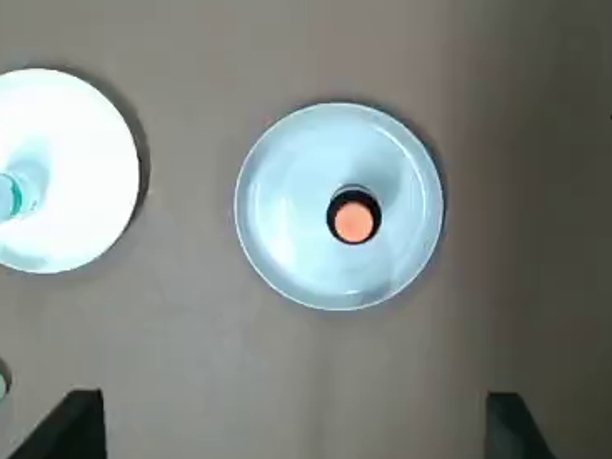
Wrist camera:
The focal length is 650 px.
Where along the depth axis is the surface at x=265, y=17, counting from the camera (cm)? roughly 57 cm
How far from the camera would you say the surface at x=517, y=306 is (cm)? roughly 59 cm
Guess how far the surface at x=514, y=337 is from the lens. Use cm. roughly 59 cm
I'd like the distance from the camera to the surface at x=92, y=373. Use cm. roughly 63 cm
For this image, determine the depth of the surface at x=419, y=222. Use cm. roughly 58 cm
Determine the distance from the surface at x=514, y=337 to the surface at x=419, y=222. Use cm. roughly 14 cm
